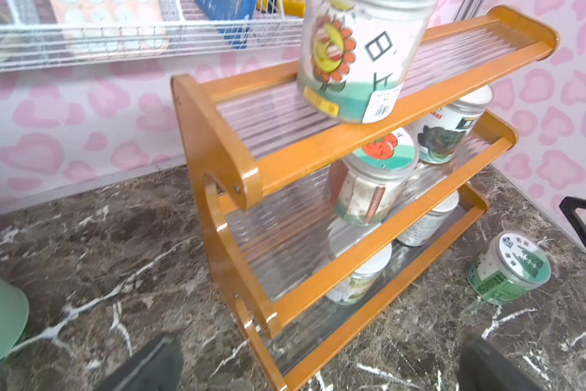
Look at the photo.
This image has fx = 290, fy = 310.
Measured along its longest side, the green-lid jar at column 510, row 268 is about 0.12 meters.
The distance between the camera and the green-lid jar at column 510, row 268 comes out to 0.42 meters.
